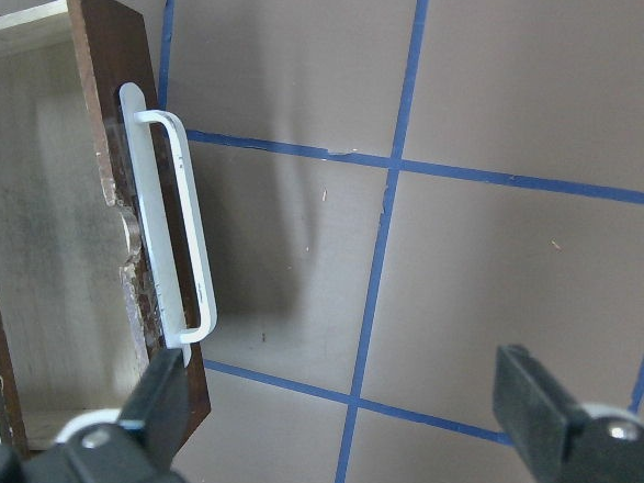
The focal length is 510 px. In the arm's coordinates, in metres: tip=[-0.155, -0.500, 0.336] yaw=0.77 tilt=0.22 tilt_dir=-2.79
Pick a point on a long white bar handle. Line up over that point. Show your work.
Long white bar handle: at (137, 118)
Going straight down, the gripper lands at: (393, 235)
Offset right in the picture ≈ -0.162 m
Offset up in the picture ≈ 0.096 m
Picture right, in the arm's axes = (cos(yaw), sin(yaw)) = (cos(0.77), sin(0.77)) = (0.718, 0.696)
Picture up, in the arm's axes = (-sin(yaw), cos(yaw)) = (-0.696, 0.718)
Move = offset right * picture right + offset up * picture up = -0.162 * (0.718, 0.696) + 0.096 * (-0.696, 0.718) = (-0.183, -0.044) m
Goal = tip + move = (-0.155, -0.500) + (-0.183, -0.044) = (-0.338, -0.544) m
Length of the move = sqrt((-0.183)^2 + (-0.044)^2) = 0.188 m
Lined up already (within 0.02 m)? 0.188 >= 0.02, so no
